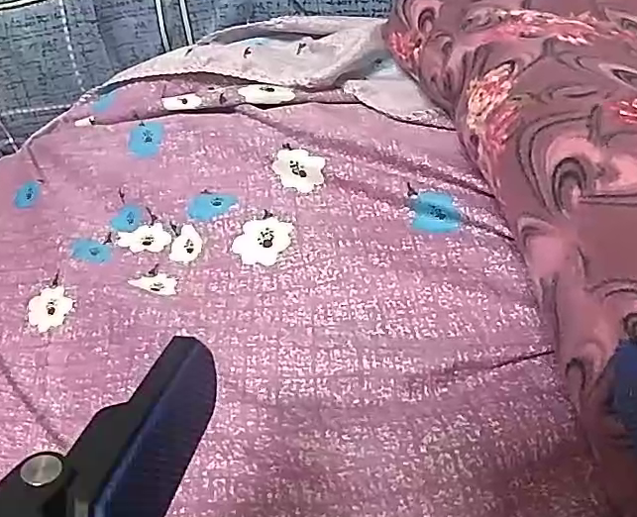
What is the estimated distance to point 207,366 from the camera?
0.121 metres

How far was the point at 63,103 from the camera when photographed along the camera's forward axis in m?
0.350

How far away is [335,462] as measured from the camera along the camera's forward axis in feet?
0.523

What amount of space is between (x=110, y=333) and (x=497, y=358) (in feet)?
0.437

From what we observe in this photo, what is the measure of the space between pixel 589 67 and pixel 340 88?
0.143 meters

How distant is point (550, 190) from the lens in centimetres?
16.4

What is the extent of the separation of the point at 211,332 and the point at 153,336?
21 millimetres

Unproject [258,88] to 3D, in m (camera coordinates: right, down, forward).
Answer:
(-0.033, -0.087, 0.307)

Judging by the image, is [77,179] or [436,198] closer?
[436,198]

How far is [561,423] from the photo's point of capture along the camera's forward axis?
0.155 metres

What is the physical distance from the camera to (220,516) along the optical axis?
152 mm

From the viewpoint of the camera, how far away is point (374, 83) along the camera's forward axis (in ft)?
0.982

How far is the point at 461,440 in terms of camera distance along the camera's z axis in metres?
0.156

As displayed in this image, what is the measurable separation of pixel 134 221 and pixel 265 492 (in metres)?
0.150

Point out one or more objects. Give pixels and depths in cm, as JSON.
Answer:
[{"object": "purple flowered bedspread", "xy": [287, 374], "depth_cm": 18.5}]

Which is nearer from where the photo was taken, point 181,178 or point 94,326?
point 94,326

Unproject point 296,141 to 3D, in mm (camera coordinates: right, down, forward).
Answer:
(-11, -55, 286)

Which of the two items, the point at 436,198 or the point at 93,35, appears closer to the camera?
the point at 436,198
